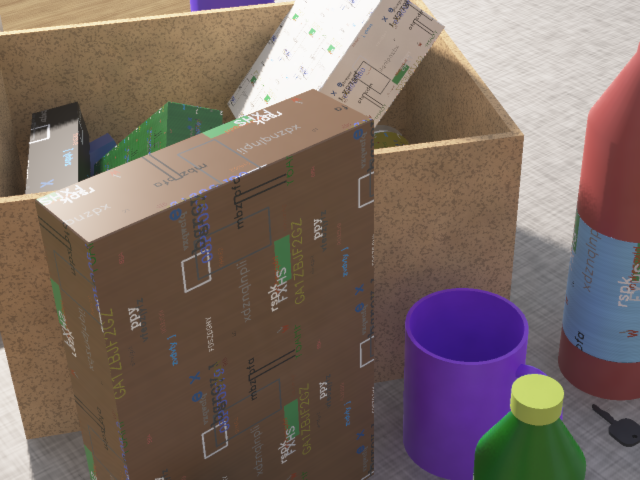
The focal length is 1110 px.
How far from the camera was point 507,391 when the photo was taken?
80.0cm

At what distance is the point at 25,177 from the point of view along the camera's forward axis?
1.085 metres

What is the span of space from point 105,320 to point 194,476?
0.506 feet

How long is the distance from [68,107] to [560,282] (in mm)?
484

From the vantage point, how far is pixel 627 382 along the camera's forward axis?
35.24 inches

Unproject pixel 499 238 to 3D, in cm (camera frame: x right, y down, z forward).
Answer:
(14.1, -0.1, 87.4)

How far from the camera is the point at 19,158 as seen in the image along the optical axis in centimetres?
107.3

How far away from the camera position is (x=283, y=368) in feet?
2.357

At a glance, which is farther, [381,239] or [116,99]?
[116,99]

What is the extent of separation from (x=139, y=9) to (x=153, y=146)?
3240 mm

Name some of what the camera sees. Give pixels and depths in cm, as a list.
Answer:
- box (224,301): 65.5 cm

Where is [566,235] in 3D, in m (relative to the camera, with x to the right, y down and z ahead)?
(0.245, -0.004, 1.104)

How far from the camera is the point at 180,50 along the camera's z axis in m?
1.046

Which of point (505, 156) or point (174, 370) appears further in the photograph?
point (505, 156)

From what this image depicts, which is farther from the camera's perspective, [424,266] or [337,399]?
[424,266]

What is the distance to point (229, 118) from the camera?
109.6 cm

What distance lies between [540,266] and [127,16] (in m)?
3.107

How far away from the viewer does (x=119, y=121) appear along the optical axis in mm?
1073
